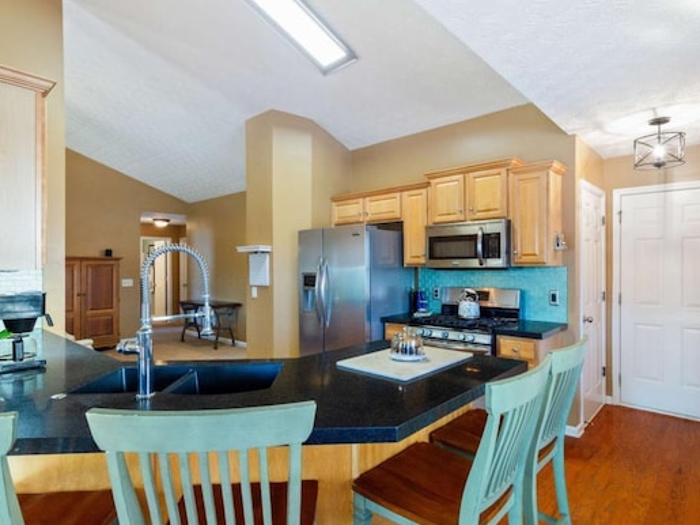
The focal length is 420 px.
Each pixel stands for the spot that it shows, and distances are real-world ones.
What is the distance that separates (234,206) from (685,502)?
282 inches

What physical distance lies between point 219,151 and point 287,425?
5.96 meters

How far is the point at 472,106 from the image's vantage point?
12.6 feet

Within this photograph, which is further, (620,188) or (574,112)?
(620,188)

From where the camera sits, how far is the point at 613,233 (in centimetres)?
395

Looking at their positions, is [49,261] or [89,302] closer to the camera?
[49,261]

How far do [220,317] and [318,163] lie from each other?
3950 mm

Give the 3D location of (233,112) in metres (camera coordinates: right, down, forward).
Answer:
(-1.36, -1.75, 5.02)

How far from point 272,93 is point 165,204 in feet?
16.9

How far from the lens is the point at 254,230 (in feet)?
15.9

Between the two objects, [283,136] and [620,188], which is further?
[283,136]

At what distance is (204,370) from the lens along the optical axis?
1.82m

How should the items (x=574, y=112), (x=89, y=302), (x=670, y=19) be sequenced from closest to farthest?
(x=670, y=19)
(x=574, y=112)
(x=89, y=302)

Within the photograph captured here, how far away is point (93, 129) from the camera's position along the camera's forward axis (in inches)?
256

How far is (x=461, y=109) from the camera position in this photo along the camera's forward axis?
3928mm

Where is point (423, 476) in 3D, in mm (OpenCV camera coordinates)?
(239, 695, 1351)

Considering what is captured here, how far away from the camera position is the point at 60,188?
3539mm

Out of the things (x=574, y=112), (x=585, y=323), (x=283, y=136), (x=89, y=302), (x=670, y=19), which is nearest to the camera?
(x=670, y=19)

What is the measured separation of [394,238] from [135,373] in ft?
9.22

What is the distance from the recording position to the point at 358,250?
12.9ft

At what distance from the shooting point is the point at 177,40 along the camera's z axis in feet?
12.9

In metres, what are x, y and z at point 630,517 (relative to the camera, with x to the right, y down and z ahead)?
(1.52, 1.39, 2.23)

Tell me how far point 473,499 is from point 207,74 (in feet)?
14.7
